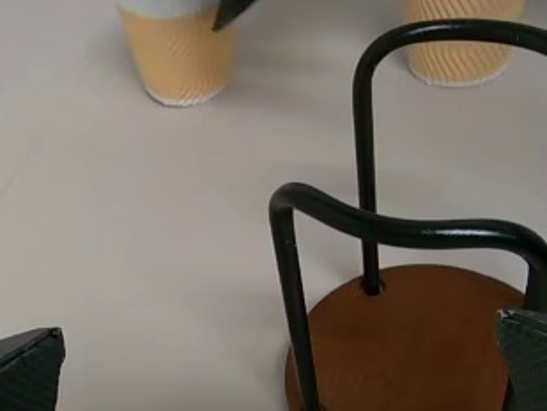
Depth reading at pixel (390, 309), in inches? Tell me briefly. Estimated at 10.4 inches.
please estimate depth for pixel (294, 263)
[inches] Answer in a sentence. The camera is 7.3 inches from pixel (294, 263).
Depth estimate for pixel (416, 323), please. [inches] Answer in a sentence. I'd say 10.2 inches.
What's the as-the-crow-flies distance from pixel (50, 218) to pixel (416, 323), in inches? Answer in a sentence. I'd say 7.2 inches.
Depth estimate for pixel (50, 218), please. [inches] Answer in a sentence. I'd estimate 13.2 inches.
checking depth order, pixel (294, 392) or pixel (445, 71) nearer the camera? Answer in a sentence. Pixel (294, 392) is in front.
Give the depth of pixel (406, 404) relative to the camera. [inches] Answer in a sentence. I'd estimate 9.2 inches.
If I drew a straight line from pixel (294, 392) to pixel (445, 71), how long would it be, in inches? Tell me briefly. Approximately 7.7 inches.
